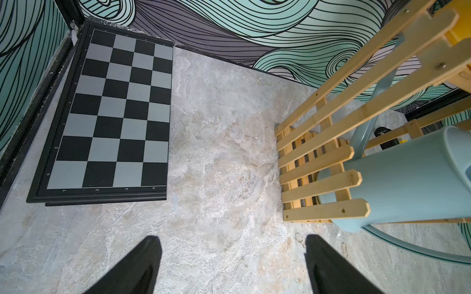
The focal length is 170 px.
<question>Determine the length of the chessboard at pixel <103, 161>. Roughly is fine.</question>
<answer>around 31 cm</answer>
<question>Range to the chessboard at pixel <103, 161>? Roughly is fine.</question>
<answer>around 24 cm</answer>
